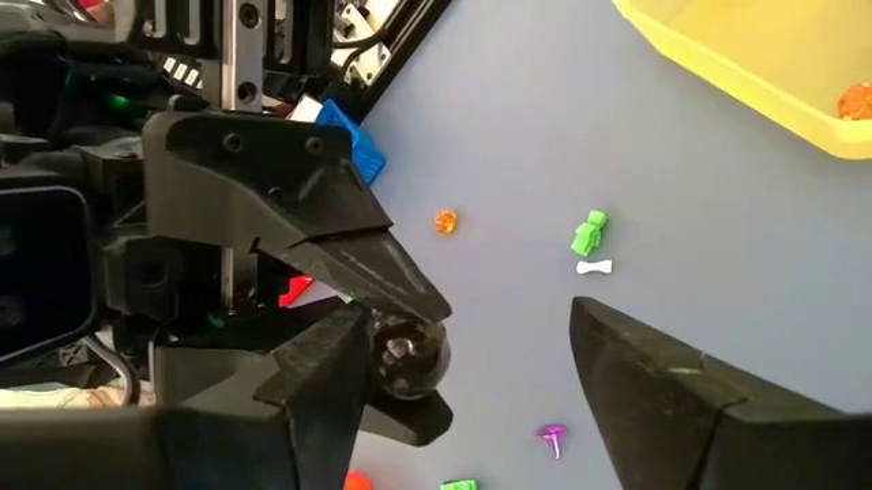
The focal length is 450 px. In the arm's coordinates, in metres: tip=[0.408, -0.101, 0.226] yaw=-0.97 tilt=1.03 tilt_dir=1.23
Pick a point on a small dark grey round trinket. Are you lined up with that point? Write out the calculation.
Small dark grey round trinket: at (406, 357)
Going straight down, the gripper lands at: (477, 318)
Error right in the picture ≈ -0.005 m
Error up in the picture ≈ -0.011 m
Picture right, in the arm's axes = (cos(yaw), sin(yaw)) = (cos(-0.97), sin(-0.97)) = (0.565, -0.825)
Picture up, in the arm's axes = (-sin(yaw), cos(yaw)) = (0.825, 0.565)
Move = error right × picture right + error up × picture up = -0.005 × (0.565, -0.825) + (-0.011) × (0.825, 0.565) = (-0.012, -0.002) m
New position = tip + move = (0.408, -0.101) + (-0.012, -0.002) = (0.396, -0.103) m
Distance to move = √((-0.012)² + (-0.002)²) = 0.012 m
Lined up (within 0.02 m)? 0.012 < 0.02, so yes
